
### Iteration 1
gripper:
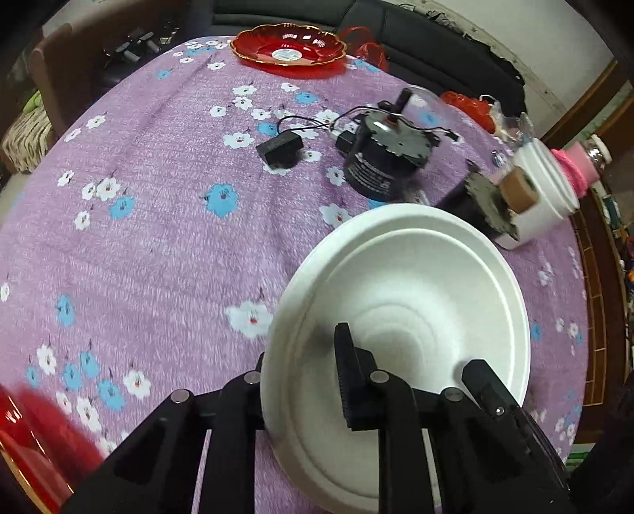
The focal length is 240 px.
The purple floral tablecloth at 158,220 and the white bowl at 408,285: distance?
172 mm.

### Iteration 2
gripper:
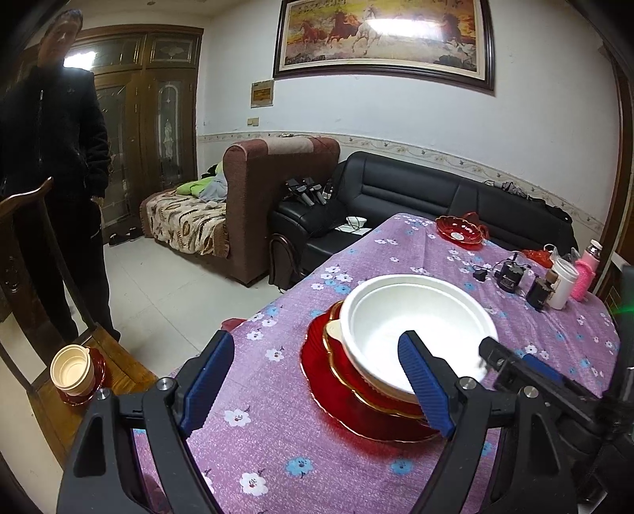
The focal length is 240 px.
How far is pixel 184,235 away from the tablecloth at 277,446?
1834 mm.
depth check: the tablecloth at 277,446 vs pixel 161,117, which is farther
Pixel 161,117.
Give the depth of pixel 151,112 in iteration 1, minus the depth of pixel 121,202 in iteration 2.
-1931 mm.
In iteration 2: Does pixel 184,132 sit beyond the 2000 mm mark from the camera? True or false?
True.
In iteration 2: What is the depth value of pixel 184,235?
1675 mm.
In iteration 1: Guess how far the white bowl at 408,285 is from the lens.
139 mm.
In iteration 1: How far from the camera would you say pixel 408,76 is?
772 mm.
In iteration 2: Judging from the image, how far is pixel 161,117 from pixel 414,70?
2740 mm.
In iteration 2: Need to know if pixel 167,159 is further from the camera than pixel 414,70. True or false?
True.
